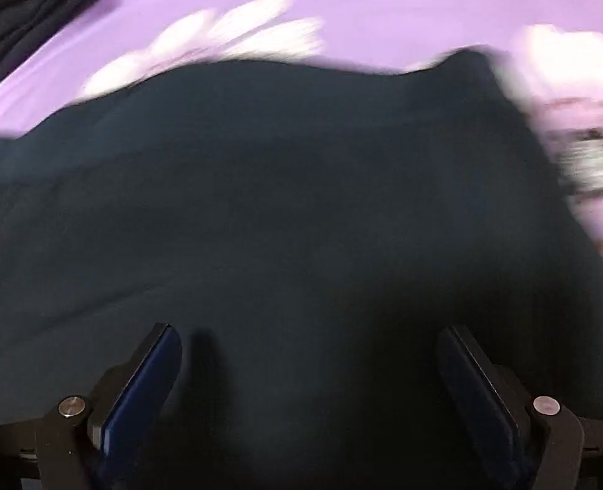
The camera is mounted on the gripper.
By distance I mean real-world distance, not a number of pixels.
Query: What's the straight distance from the spot at (313,394) over to the spot at (202,270)? Use a full sentence.
Result: The spot at (313,394) and the spot at (202,270) are 0.064 meters apart.
Query: What's the straight distance from the spot at (470,264) over to the spot at (153,37)? Use a full sentence.
Result: The spot at (470,264) and the spot at (153,37) are 0.355 meters apart.
Query: What's the straight distance from the spot at (239,106) over to the spot at (229,78)? Use a full sentence.
Result: The spot at (239,106) and the spot at (229,78) are 0.028 meters apart.
Query: Give me the range from the camera to the spot at (202,270). Use a full sentence.
Result: From the lens, the spot at (202,270) is about 0.146 meters away.
